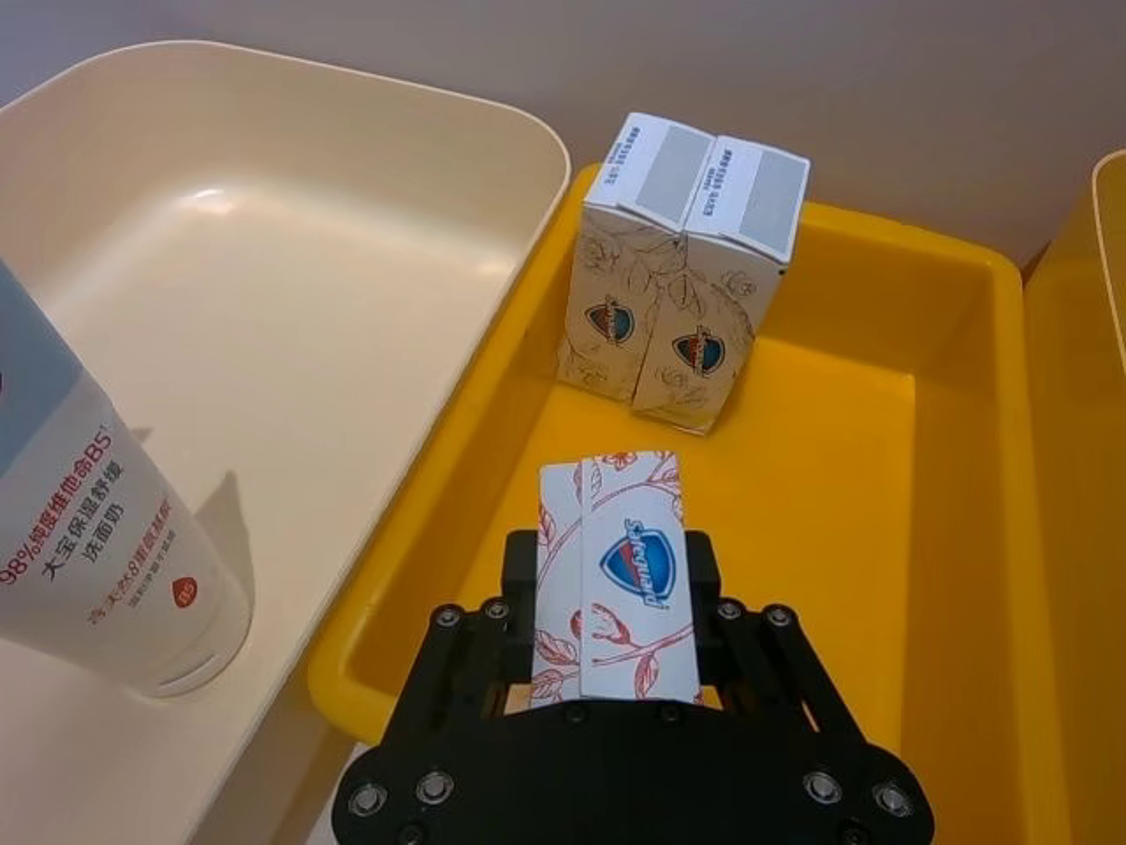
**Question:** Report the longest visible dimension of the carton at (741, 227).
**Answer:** 11.2 centimeters

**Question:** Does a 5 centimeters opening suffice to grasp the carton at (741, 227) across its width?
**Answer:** yes

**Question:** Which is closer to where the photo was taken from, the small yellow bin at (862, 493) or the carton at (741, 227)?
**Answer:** the carton

